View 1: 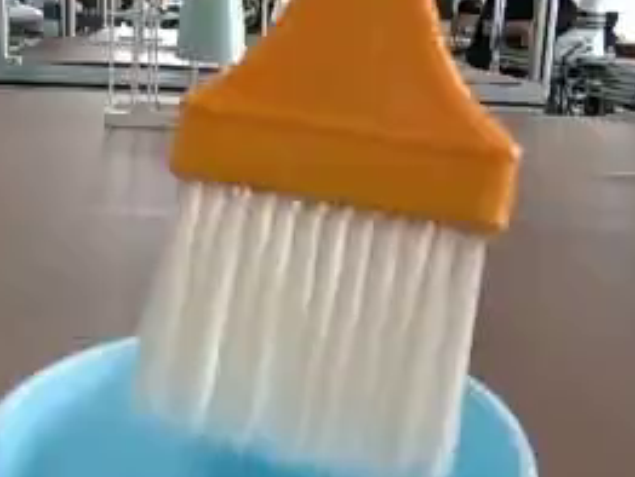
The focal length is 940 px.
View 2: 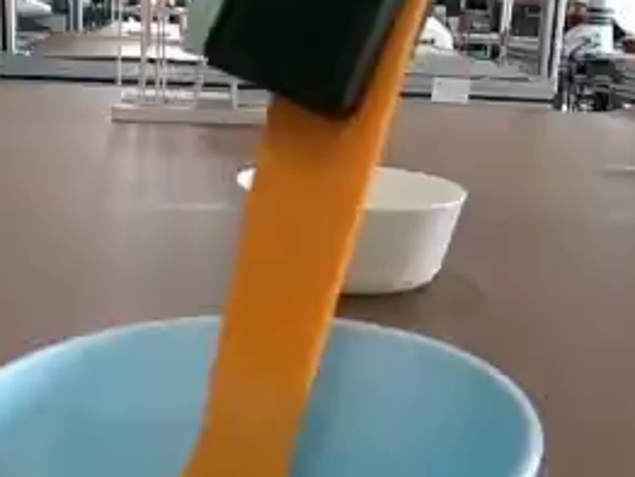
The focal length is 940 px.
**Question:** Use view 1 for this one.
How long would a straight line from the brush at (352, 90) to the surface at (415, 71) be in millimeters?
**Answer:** 7 millimetres

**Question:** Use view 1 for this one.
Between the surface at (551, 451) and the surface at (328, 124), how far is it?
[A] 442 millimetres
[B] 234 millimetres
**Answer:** B

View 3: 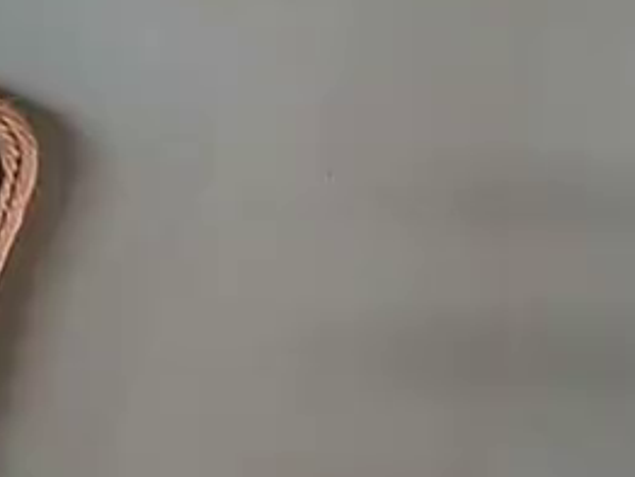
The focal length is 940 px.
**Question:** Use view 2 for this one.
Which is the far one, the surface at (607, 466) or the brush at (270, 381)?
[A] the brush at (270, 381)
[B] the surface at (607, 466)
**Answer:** B

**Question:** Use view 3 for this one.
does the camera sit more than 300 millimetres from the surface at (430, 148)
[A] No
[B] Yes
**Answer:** B

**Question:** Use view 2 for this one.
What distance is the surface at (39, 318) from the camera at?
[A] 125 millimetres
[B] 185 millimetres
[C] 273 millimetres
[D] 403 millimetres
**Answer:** D

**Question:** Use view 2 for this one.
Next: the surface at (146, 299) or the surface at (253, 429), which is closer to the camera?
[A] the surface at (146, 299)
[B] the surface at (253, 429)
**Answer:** B

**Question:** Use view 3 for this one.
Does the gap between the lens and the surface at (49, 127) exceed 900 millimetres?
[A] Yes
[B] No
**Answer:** B

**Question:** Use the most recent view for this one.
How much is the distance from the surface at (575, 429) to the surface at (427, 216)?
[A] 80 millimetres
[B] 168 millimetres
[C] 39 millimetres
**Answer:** B

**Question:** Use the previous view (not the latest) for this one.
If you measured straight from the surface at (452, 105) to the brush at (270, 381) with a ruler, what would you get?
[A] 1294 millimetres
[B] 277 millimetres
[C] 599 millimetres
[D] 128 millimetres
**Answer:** A

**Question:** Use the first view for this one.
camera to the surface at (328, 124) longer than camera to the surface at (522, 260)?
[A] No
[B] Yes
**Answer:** A

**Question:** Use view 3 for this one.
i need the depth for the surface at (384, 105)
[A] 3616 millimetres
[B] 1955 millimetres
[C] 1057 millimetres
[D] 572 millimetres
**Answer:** D

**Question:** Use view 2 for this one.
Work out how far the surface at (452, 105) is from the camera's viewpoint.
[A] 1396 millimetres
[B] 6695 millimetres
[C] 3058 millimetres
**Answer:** A

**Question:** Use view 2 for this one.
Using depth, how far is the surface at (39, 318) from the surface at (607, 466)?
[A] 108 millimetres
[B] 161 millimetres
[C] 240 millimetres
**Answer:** C

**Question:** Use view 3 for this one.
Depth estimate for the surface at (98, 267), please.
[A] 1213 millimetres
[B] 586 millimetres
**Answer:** B

